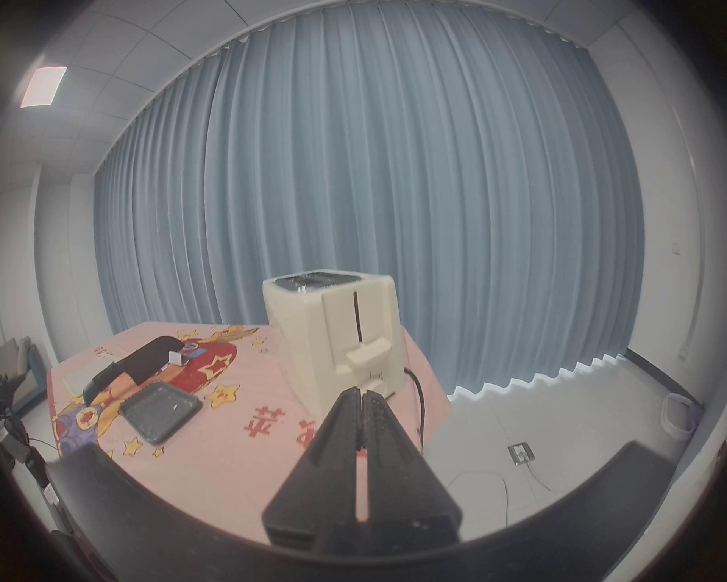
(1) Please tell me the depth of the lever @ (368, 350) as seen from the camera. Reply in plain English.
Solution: About 20.2cm.
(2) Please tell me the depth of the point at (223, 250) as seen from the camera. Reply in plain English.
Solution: About 103.1cm.
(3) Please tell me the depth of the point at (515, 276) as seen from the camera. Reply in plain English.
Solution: About 88.1cm.
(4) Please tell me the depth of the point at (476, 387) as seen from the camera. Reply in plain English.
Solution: About 104.6cm.
